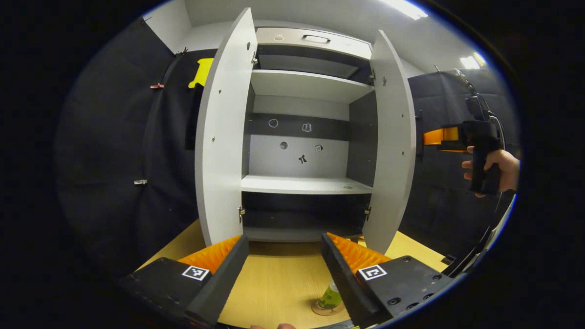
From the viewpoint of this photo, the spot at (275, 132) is 75.0 cm away.
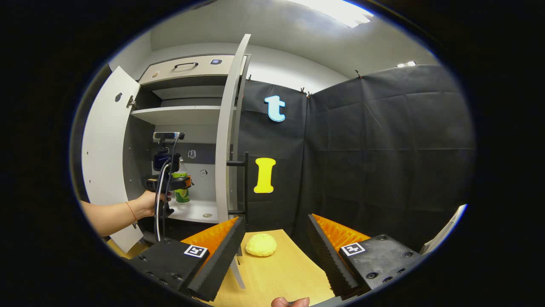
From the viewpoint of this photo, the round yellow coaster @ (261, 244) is 54.5 cm away.
